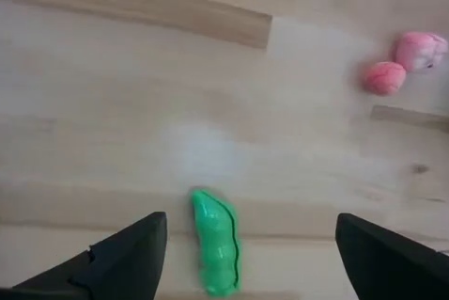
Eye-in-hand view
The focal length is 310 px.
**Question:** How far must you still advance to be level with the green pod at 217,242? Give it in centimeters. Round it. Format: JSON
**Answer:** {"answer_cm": 10}

